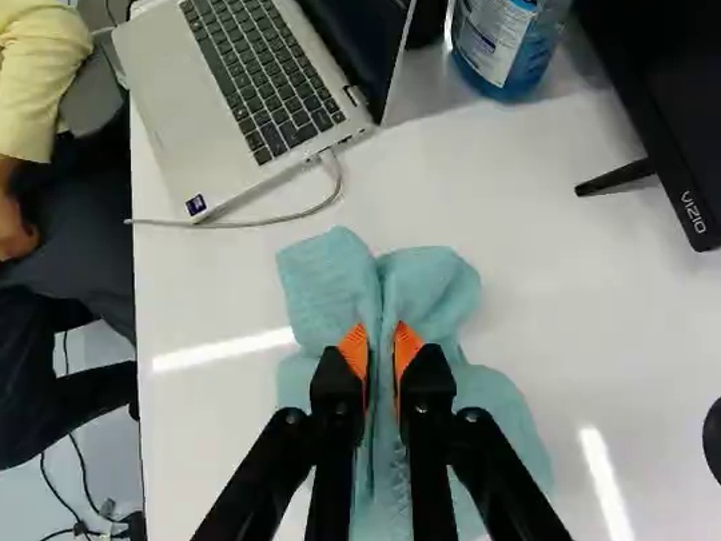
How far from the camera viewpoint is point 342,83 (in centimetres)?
34.8

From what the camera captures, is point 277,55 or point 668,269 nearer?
point 668,269

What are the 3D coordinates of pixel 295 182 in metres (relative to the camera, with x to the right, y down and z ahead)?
(-0.066, -0.091, 0.337)

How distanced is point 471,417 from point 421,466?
30 mm

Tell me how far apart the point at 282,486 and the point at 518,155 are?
0.332 meters

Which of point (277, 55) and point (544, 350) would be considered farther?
point (277, 55)

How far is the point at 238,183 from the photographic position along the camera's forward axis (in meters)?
0.334

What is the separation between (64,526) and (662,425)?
1642mm

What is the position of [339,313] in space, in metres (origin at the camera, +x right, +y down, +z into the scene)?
(-0.012, 0.026, 0.194)

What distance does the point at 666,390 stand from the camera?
23.8 cm

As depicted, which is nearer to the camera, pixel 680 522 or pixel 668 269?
pixel 680 522

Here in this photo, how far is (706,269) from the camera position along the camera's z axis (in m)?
0.257

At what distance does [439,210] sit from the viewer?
0.307 m

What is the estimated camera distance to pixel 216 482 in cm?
26.9

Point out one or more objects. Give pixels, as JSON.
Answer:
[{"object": "green towel", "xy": [509, 430]}]

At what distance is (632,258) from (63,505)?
1.680 meters

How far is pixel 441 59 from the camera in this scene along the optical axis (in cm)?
35.5

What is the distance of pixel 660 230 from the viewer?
272mm
